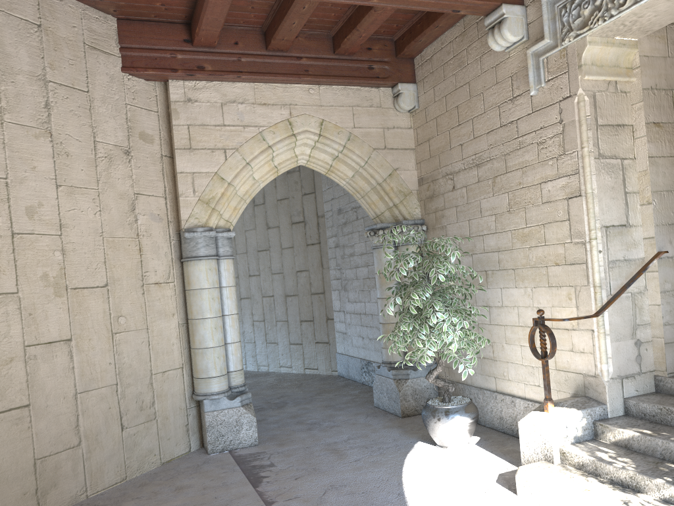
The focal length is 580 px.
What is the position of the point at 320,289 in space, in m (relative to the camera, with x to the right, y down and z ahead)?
(-0.22, 0.13, 7.80)

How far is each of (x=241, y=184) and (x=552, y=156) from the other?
243cm

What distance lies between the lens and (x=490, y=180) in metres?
4.32

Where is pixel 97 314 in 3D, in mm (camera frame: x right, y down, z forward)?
(-1624, 233, 3958)

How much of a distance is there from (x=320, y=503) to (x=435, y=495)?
2.16 feet

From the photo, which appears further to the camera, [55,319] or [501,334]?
[501,334]

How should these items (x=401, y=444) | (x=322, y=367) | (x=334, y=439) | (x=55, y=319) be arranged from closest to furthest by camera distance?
(x=55, y=319), (x=401, y=444), (x=334, y=439), (x=322, y=367)

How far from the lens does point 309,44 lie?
4.84 metres

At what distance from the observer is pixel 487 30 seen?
13.8 feet

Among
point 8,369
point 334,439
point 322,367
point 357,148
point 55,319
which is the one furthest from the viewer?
point 322,367

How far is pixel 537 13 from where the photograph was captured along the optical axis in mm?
3713

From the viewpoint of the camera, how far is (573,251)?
142 inches

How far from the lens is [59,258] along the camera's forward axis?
12.2 feet

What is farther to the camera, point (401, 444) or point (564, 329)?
point (401, 444)

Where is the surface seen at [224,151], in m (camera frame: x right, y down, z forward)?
(-0.91, -1.03, 4.69)

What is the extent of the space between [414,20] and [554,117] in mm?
1720

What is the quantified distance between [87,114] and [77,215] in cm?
72

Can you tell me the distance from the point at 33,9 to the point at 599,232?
3781 mm

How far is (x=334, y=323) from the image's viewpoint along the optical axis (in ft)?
25.2

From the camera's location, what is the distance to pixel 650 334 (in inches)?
141

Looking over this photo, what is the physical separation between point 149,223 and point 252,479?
2041mm

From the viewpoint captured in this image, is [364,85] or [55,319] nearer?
[55,319]

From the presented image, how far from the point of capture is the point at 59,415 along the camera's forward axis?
364cm
